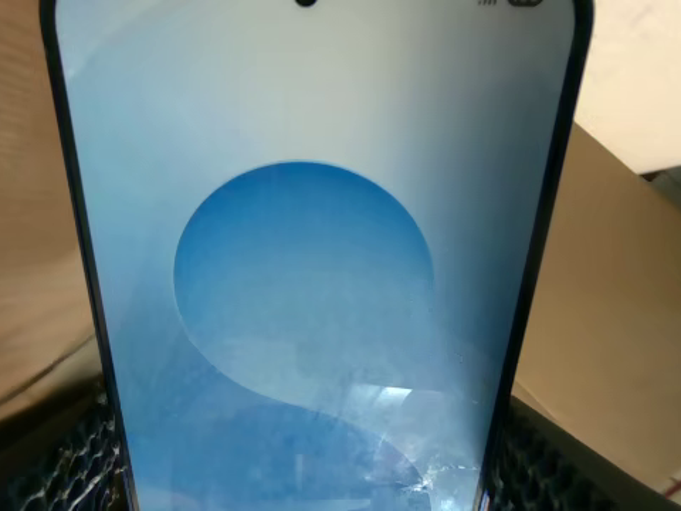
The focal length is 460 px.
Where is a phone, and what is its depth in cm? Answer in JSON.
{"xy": [317, 142], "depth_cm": 7.1}
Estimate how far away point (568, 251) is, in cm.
82.3
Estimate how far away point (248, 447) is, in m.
0.09
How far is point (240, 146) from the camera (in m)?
0.07
